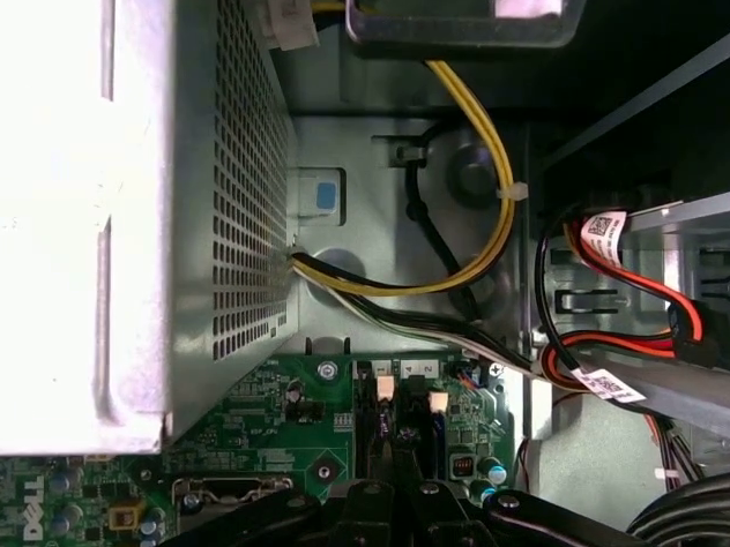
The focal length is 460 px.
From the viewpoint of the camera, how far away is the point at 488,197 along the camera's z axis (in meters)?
0.213

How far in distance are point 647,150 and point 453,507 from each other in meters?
0.115

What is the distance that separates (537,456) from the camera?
0.697ft

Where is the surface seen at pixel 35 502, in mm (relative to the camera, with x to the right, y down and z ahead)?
(-138, 96, 188)

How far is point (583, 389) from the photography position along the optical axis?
17.8 cm

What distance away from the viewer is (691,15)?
122 millimetres

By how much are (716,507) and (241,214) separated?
6.55 inches

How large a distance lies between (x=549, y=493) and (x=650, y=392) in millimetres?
115

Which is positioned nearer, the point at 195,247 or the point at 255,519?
the point at 195,247

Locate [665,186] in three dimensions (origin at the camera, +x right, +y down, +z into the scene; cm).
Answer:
(8.5, -2.5, 12.8)

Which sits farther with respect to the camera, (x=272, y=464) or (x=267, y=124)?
(x=272, y=464)

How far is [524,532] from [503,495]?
0.014 m

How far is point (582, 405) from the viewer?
216 millimetres

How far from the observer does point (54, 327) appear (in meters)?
0.054

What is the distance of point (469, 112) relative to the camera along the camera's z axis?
0.424 feet

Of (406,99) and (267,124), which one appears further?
(406,99)

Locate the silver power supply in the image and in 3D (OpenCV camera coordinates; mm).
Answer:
(135, 226), at (-28, -6, 55)

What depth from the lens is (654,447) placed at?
21.9 cm
